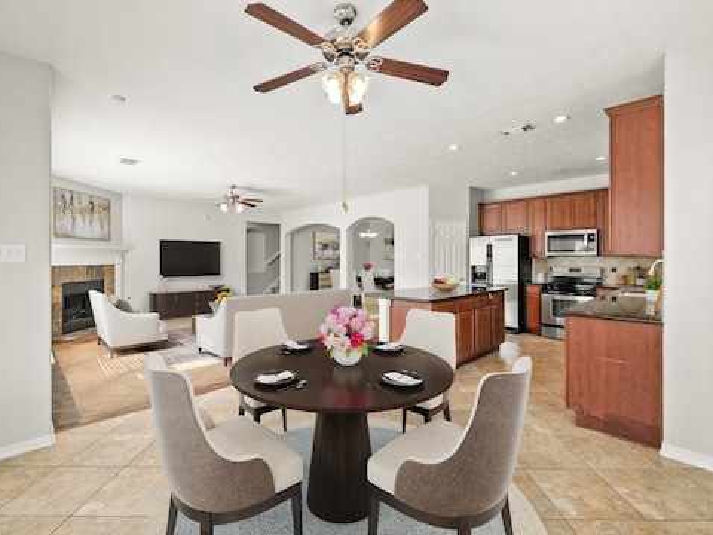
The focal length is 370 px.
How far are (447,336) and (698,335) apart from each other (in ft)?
4.87

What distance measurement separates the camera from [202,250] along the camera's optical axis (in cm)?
857

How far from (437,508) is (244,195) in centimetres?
701

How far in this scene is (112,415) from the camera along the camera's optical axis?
3010 millimetres

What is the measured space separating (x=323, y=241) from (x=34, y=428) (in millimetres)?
8917

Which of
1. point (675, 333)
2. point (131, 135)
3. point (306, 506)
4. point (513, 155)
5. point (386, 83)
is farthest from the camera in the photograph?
point (513, 155)

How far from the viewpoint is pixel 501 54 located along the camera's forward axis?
2.42 m

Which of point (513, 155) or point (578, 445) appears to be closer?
point (578, 445)

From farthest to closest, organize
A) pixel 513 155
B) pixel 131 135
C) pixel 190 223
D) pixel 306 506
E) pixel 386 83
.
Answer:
pixel 190 223 > pixel 513 155 > pixel 131 135 > pixel 386 83 > pixel 306 506

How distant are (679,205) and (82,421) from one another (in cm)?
446

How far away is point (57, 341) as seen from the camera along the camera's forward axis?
5679 mm

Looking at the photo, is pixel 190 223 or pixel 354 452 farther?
pixel 190 223

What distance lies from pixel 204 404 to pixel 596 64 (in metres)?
3.99

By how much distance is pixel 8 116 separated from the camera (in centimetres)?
241

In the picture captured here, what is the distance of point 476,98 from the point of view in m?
3.09

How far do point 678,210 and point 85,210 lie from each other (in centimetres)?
806

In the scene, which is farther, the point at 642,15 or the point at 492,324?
the point at 492,324

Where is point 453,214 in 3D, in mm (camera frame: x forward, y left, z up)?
(6694, -1752, 945)

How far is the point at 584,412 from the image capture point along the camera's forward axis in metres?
2.76

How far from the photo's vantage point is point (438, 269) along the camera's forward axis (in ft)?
22.0

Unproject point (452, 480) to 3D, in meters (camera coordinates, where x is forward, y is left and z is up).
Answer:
(1.29, -0.33, -0.74)

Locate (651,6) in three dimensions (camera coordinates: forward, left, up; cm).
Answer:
(196, -156, 137)

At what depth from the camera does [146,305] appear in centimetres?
782
